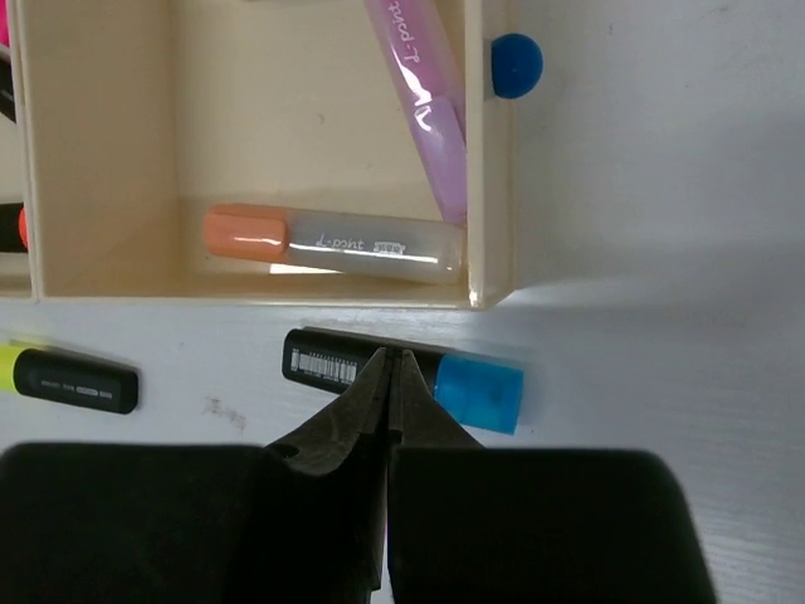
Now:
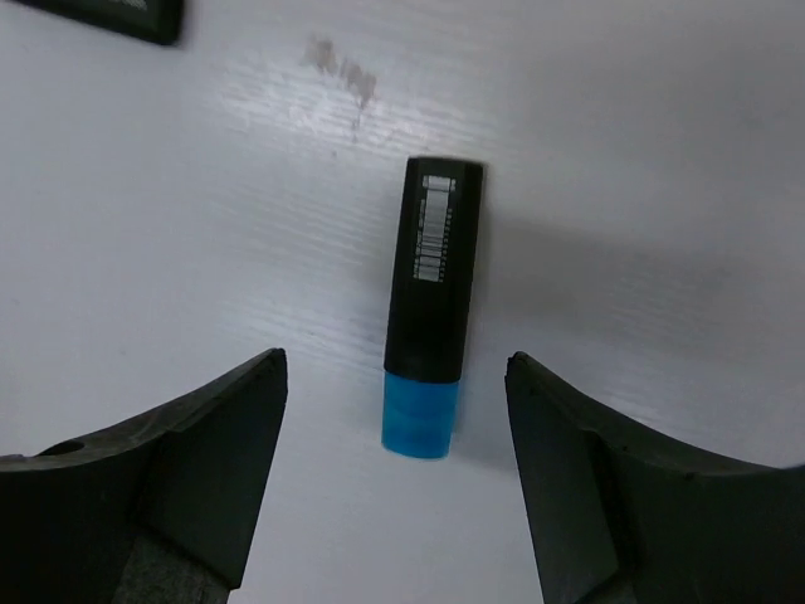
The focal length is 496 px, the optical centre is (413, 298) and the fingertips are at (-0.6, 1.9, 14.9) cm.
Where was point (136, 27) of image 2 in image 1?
[108, 408]
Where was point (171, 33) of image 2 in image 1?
[131, 406]
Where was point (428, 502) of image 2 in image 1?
out of view
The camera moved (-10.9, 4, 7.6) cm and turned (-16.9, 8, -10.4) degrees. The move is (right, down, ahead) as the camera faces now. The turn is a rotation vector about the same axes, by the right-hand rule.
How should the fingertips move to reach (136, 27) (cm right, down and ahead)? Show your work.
In image 1: (108, 408)
Lens distortion: small
With the camera's turn undone = (108, 408) rotated by (16.9, -8, 10.4) degrees = (2, 195)
Shift in y = 195 - 27 = 168 px
Pixels from centre = 195 - 298 = -103 px
Depth = (focal length * move down - pixels from centre * move ahead) / shift = (496 * 4 - (-103) * 7.6) / 168 = (1984 - (-782.8)) / 168 = 2766.8 / 168 = 16.5 cm
Right of the camera ≈ -9.4 cm
Down from the camera ≈ -9.2 cm
From the fingertips = (right, down, depth) - fingertips = (-9.4, -9.2, 16.5) - (-0.6, 1.9, 14.9) = (-8.8, -11.1, 1.6) cm
Would closing now pinch that exact spot? no
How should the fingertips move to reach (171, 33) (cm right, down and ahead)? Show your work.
In image 1: (131, 406)
Lens distortion: small
With the camera's turn undone = (131, 406) rotated by (16.9, -8, 10.4) degrees = (30, 198)
Shift in y = 198 - 33 = 165 px
Pixels from centre = 198 - 298 = -100 px
Depth = (focal length * move down - pixels from centre * move ahead) / shift = (496 * 4 - (-100) * 7.6) / 165 = (1984 - (-760)) / 165 = 2744 / 165 = 16.6 cm
Right of the camera ≈ -8.2 cm
Down from the camera ≈ -9.0 cm
From the fingertips = (right, down, depth) - fingertips = (-8.2, -9.0, 16.6) - (-0.6, 1.9, 14.9) = (-7.6, -10.9, 1.7) cm
Would closing now pinch that exact spot? no
